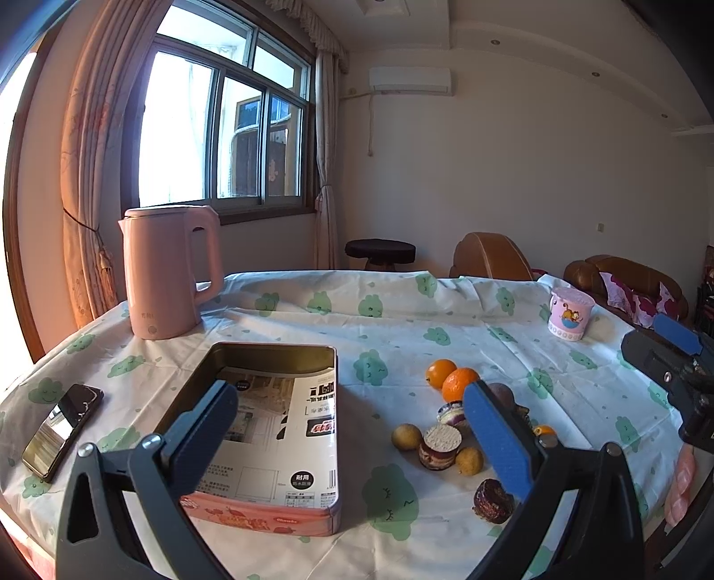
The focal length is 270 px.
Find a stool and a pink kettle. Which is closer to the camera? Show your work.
Stool: pixel (380, 252), depth: about 210.8 cm
Pink kettle: pixel (164, 299), depth: about 36.9 cm
Compare the depths: 36.9 < 210.8
Answer: pink kettle
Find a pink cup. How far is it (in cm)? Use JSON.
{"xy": [571, 307], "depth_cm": 38.8}
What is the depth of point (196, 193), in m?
1.240
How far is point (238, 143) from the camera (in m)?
1.471
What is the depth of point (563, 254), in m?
2.058
